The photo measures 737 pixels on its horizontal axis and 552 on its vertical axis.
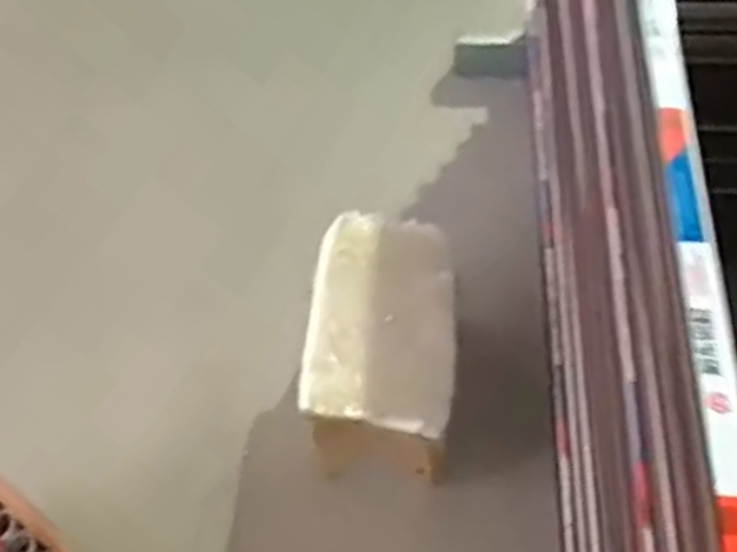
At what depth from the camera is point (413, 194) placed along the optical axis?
192.4 centimetres

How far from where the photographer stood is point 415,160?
190.8 cm

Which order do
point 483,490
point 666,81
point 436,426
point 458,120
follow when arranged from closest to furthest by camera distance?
point 666,81
point 436,426
point 483,490
point 458,120

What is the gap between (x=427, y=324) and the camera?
1.397 metres

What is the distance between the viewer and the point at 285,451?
1572 millimetres

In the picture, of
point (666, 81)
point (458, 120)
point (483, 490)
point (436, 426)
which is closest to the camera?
point (666, 81)

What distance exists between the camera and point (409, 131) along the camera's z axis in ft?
6.170

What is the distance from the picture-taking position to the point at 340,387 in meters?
1.346

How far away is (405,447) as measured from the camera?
5.091 feet

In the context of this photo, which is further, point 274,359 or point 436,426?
point 274,359

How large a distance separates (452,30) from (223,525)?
1188 millimetres

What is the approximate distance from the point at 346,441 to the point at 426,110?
0.738 metres

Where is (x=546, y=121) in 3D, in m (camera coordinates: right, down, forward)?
(0.332, -0.288, 1.659)

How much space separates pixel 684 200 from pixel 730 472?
252 mm

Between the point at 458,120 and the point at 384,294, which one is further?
the point at 458,120

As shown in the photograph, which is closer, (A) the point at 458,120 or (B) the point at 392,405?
(B) the point at 392,405

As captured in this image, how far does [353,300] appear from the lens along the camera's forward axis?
1.456 meters

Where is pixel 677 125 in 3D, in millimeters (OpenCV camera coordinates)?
(290, -142, 842)

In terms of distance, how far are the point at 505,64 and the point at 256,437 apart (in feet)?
3.668

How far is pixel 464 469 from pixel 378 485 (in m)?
0.152

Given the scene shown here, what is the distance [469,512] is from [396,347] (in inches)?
12.67

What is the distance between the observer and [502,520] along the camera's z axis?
57.27 inches

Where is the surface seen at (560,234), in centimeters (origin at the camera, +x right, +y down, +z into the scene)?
(31.5, -6.8, 146.0)
